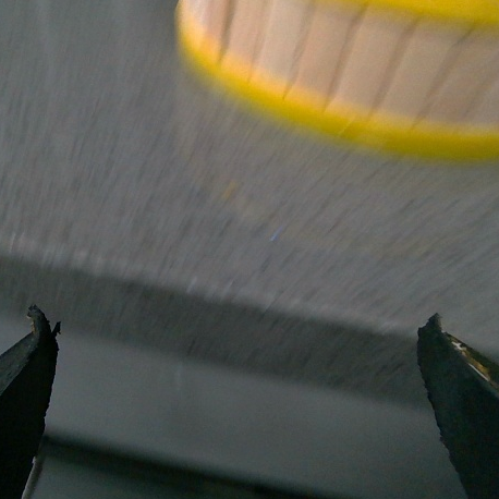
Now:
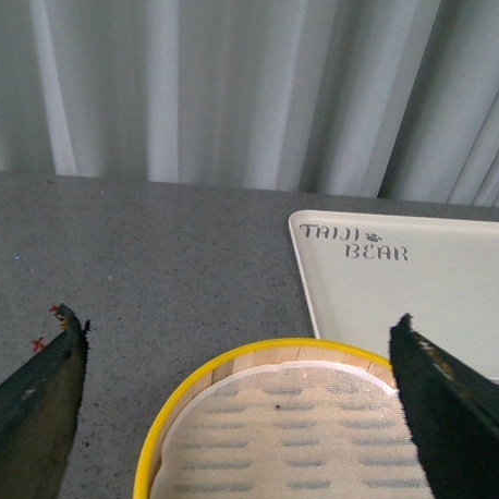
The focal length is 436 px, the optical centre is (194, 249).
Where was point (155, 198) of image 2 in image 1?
out of view
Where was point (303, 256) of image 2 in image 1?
out of view
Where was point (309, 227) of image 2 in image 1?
out of view
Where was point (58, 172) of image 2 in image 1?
out of view
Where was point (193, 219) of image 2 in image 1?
out of view
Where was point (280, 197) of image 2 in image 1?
out of view
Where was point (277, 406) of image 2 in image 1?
out of view
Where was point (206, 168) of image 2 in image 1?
out of view
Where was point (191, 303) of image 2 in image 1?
out of view
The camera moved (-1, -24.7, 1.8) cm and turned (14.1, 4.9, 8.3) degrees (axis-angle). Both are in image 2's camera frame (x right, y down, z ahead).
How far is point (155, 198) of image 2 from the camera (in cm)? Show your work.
Same point in image 1: out of view, so can't triangulate
Estimated depth ≈ 65.7 cm
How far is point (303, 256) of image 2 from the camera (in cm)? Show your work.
Same point in image 1: out of view, so can't triangulate
Estimated depth ≈ 52.7 cm
